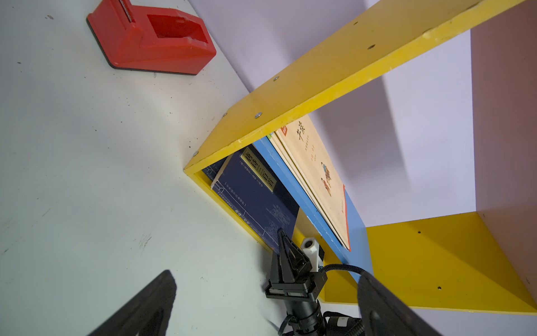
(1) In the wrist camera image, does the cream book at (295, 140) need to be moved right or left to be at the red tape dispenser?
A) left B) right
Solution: A
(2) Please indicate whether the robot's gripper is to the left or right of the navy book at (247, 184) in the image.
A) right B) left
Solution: A
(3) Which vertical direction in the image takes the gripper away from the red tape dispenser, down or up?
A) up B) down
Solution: B
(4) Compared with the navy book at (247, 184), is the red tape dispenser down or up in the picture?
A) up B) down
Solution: A
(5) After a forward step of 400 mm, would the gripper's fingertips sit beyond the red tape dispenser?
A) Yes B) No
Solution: A
